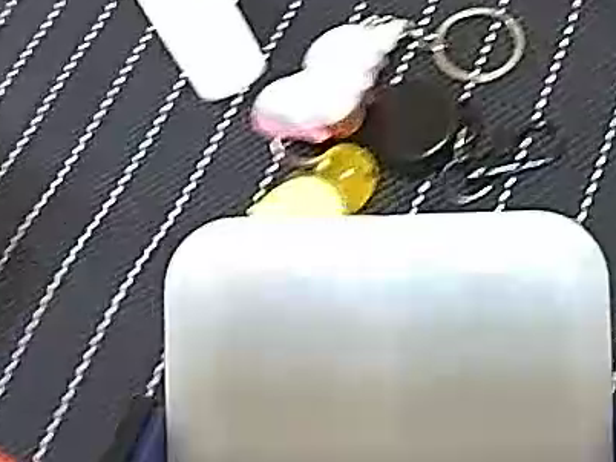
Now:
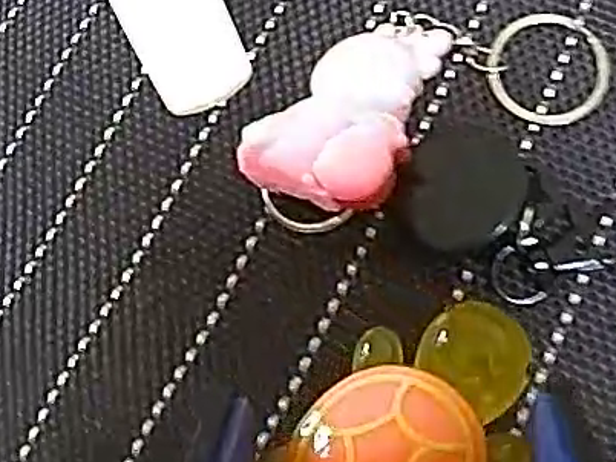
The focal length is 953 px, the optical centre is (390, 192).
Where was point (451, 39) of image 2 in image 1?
[406, 30]
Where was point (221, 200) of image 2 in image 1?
[244, 155]
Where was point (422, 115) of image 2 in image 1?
[385, 78]
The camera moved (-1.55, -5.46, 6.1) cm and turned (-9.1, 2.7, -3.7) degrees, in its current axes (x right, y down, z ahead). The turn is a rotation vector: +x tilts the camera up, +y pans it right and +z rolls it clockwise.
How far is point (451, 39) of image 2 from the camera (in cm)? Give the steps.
Same point in image 1: (406, 30)
Lens distortion: small
With the camera's turn undone = (406, 30) rotated by (9.1, -2.7, 3.7) degrees = (377, -131)
Disparity in y = -131 - 39 = -170 px
Pixels from centre = -131 - 192 = -323 px
Depth = (focal length * move down - pixels from centre * move ahead) / disparity = (953 * (-5.46) - (-323) * 6.1) / (-170) = (-5203.38 - (-1970.3)) / (-170) = -3233.08 / (-170) = 19.0 cm
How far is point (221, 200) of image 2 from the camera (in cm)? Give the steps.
Same point in image 1: (244, 155)
Lens distortion: small
With the camera's turn undone = (244, 155) rotated by (9.1, -2.7, 3.7) degrees = (202, -11)
Disparity in y = -11 - 200 = -211 px
Pixels from centre = -11 - 192 = -203 px
Depth = (focal length * move down - pixels from centre * move ahead) / disparity = (953 * (-5.46) - (-203) * 6.1) / (-211) = (-5203.38 - (-1238.3)) / (-211) = -3965.08 / (-211) = 18.8 cm
